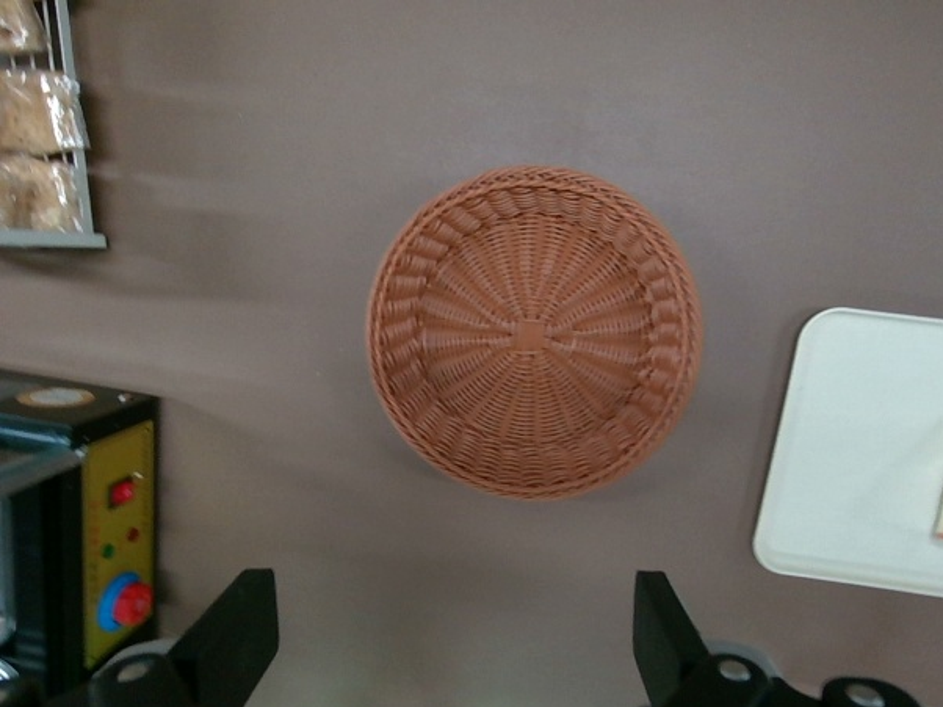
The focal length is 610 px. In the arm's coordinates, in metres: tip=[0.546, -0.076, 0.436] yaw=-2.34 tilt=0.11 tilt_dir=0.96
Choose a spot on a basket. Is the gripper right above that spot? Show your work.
Basket: at (533, 329)
Where the gripper would land: (538, 358)
Offset right in the picture ≈ -0.005 m
Offset up in the picture ≈ 0.027 m
Picture right, in the arm's axes = (cos(yaw), sin(yaw)) = (cos(-2.34), sin(-2.34)) = (-0.696, -0.718)
Picture up, in the arm's axes = (-sin(yaw), cos(yaw)) = (0.718, -0.696)
Move = offset right × picture right + offset up × picture up = -0.005 × (-0.696, -0.718) + 0.027 × (0.718, -0.696) = (0.023, -0.015) m
New position = tip + move = (0.546, -0.076) + (0.023, -0.015) = (0.569, -0.091) m
Length of the move = √(0.023² + (-0.015)²) = 0.027 m
Lined up (within 0.02 m)? 0.027 ≥ 0.02, so no
